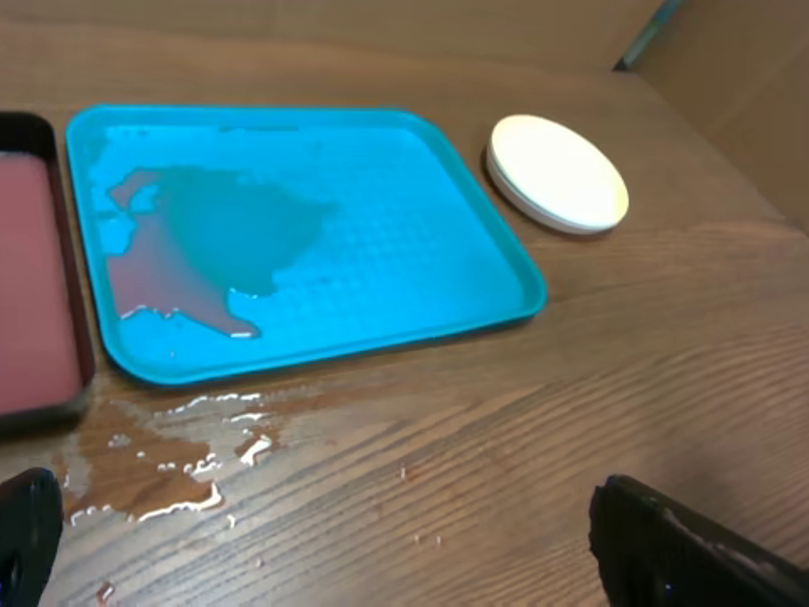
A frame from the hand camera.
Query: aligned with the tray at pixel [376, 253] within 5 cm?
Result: No.
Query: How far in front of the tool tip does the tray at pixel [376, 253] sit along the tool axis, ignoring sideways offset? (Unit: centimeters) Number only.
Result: 41.6
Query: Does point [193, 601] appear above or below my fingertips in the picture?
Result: Below.
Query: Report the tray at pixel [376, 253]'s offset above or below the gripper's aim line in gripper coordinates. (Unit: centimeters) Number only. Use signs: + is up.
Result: -11.2
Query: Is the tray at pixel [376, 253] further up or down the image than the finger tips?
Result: Up.
